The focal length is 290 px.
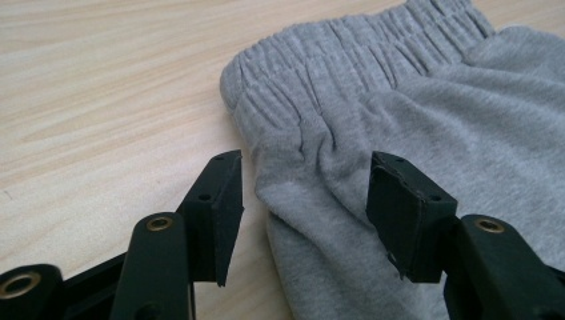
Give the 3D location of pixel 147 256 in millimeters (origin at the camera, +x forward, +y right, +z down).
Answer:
(58, -27, 20)

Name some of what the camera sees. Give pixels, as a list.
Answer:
- elastic waistband [347, 46]

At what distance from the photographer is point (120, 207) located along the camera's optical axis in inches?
5.08

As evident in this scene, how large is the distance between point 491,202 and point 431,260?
6.9cm

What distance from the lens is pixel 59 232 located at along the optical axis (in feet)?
0.399

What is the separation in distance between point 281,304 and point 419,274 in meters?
0.064

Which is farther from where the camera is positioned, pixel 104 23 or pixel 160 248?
pixel 104 23

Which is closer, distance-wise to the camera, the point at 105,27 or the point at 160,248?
the point at 160,248

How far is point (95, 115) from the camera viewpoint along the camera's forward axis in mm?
148

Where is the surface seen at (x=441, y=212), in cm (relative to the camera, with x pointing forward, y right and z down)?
(6.9, 3.8, 1.3)

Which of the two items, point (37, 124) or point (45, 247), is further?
point (37, 124)

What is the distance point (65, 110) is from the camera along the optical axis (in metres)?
0.148

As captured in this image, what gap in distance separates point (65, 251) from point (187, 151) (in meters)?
0.065

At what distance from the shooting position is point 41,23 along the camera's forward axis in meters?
0.172

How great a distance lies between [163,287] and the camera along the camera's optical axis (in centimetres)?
5.1

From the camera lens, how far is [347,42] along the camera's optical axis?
0.534 feet

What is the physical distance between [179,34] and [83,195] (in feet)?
0.360

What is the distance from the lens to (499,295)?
4.9cm
